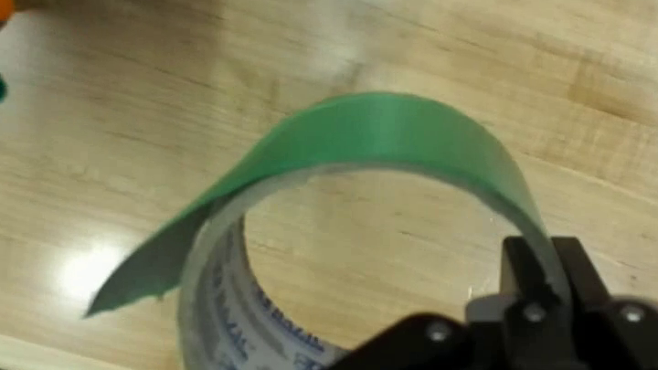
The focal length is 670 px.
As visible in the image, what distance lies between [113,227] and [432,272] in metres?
0.15

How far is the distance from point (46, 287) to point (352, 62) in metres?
0.18

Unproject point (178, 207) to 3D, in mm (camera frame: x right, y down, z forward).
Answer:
(-69, 11, 326)

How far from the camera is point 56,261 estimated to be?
33.8cm

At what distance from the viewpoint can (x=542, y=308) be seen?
123 millimetres

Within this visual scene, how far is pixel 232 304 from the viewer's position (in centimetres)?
17.9

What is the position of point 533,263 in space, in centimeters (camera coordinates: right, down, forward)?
(4.5, 1.7, 14.4)

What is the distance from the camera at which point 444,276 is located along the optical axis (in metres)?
0.32

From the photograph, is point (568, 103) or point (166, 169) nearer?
point (568, 103)

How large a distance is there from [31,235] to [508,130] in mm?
228

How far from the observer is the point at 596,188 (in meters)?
0.30

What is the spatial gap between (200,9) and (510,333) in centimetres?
23.1

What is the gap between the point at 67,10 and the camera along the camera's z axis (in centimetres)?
31.1

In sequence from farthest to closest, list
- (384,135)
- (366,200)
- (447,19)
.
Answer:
(366,200) → (447,19) → (384,135)

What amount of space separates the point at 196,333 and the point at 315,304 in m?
0.17

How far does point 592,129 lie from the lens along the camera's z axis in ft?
0.96

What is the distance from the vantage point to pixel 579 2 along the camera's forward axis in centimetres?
28.2

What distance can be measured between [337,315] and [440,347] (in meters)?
0.22

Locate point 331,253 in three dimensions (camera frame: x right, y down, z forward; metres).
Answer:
(0.001, 0.033, 0.321)

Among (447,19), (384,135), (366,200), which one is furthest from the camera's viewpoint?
(366,200)

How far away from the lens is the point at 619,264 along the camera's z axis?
0.30 meters

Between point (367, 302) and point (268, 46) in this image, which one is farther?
point (367, 302)

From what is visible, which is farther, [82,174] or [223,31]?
[82,174]
